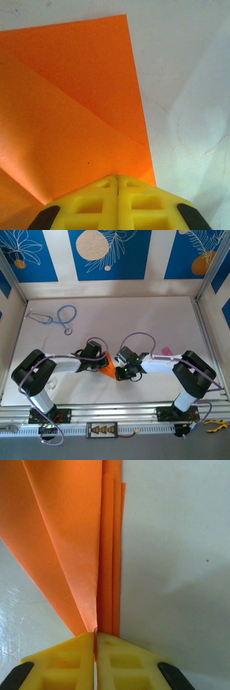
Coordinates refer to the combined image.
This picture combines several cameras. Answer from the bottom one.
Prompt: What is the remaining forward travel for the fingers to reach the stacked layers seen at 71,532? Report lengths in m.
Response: 0.01 m

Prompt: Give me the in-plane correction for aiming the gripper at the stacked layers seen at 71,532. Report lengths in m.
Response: left 0.01 m / up 0.05 m

